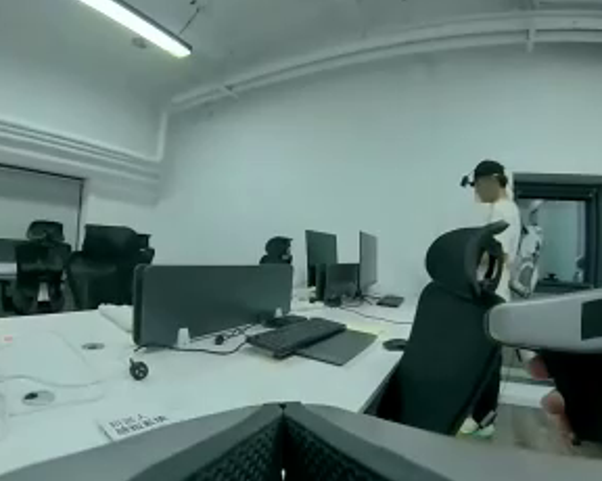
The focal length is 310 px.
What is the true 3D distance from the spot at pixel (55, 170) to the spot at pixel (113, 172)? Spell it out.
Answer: two feet
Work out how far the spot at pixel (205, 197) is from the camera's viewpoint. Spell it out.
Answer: twelve feet
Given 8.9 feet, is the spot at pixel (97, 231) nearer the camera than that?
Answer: yes
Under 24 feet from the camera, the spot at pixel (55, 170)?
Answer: yes
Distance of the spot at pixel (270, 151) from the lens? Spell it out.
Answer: ten feet
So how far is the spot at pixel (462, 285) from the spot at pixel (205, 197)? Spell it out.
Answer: eleven feet
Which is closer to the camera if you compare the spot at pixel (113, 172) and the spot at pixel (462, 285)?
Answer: the spot at pixel (462, 285)
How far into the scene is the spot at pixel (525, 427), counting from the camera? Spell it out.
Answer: six feet
